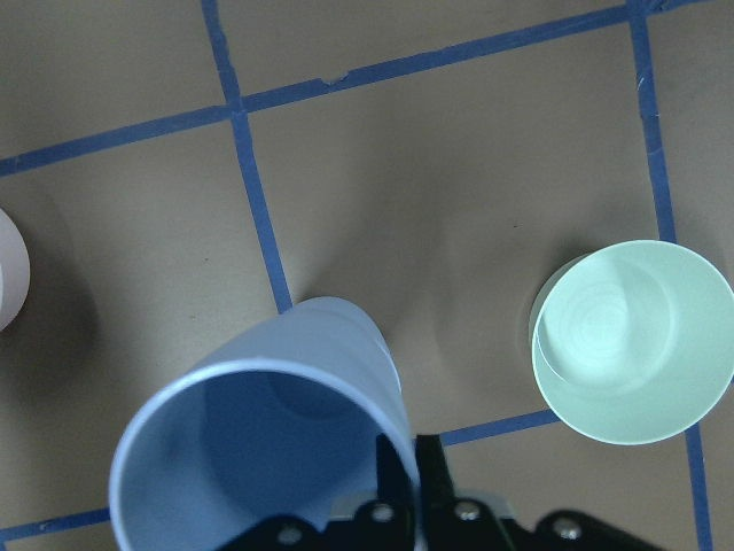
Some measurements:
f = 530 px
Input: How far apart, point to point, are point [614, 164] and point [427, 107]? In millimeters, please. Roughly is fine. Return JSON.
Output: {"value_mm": 120}
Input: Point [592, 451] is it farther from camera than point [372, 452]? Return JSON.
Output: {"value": true}
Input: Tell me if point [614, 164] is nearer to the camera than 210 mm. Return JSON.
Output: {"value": false}
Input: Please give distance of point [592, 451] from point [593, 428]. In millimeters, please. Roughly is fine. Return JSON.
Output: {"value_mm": 55}
